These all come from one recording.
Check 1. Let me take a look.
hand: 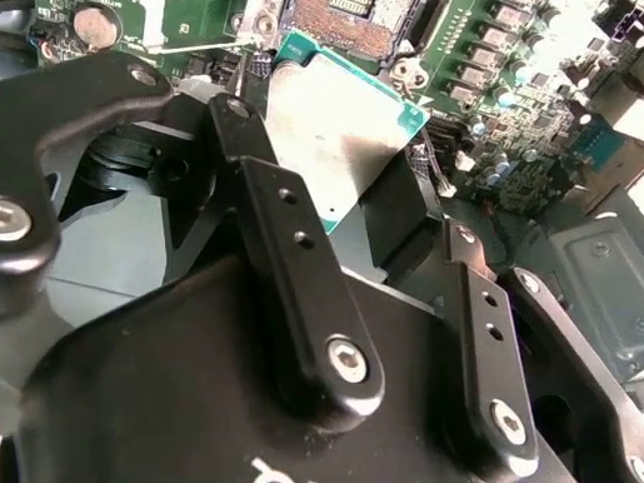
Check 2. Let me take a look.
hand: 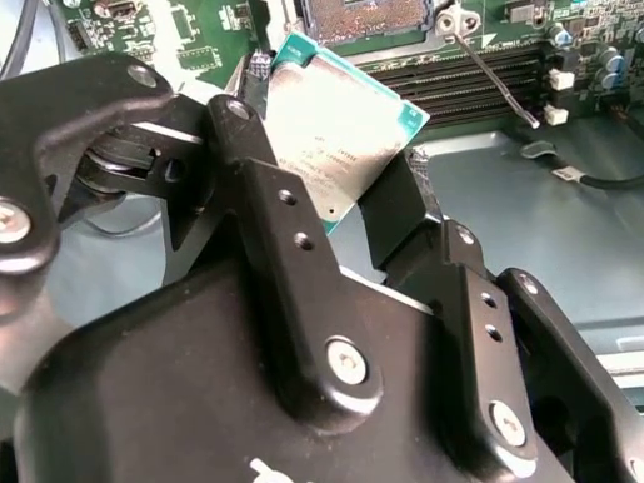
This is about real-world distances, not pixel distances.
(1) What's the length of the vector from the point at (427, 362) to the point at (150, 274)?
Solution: Around 19.1 cm
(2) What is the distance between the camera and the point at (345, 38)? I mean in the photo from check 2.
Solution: Around 23.6 cm
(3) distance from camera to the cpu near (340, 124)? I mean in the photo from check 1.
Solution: Around 14.1 cm
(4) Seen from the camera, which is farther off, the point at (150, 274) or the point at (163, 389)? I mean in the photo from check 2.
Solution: The point at (150, 274)
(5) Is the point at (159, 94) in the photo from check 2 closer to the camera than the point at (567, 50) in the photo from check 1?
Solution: Yes
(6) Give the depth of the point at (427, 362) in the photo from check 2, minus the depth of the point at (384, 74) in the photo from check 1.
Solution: -16.4 cm
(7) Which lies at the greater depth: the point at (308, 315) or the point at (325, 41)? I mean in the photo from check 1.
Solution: The point at (325, 41)
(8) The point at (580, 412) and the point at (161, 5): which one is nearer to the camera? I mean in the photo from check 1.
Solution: The point at (580, 412)
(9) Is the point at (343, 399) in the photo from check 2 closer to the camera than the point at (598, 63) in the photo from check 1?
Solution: Yes
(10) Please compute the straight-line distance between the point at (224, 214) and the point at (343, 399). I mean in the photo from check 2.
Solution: Around 4.6 cm
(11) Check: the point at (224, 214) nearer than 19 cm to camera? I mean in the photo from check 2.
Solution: Yes
